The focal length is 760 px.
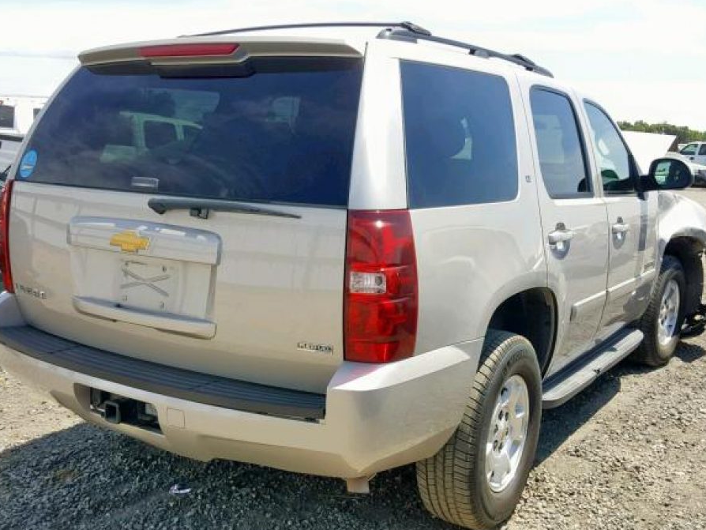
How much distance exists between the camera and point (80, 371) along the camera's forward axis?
9.71ft

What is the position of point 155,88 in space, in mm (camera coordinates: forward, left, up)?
(3078, 800, 715)

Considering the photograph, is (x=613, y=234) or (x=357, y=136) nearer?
(x=357, y=136)

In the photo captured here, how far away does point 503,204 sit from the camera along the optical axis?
3.23 meters

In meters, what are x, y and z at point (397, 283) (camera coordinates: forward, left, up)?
(2.55, -0.15, -0.06)

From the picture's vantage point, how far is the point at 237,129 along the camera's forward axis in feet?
9.15

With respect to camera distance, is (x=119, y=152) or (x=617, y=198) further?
(x=617, y=198)

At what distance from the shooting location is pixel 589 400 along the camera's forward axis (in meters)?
5.03

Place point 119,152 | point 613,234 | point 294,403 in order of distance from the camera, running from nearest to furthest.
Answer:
point 294,403
point 119,152
point 613,234

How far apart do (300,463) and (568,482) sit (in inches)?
69.1

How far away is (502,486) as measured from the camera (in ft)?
11.0

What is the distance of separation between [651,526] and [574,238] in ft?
4.56

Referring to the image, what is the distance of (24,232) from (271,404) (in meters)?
1.41

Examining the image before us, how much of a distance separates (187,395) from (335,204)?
2.84ft

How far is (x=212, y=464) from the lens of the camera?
3.80 meters

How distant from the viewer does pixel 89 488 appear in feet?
11.6

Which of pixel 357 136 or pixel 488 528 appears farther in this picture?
pixel 488 528

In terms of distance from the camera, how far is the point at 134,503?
134 inches

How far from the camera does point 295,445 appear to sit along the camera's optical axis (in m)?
2.59

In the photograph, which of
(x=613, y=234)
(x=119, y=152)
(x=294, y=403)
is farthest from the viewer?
(x=613, y=234)

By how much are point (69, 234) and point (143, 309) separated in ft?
1.49

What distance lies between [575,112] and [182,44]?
7.92 feet

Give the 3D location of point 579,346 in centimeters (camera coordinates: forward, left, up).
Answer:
(426, -127, -46)
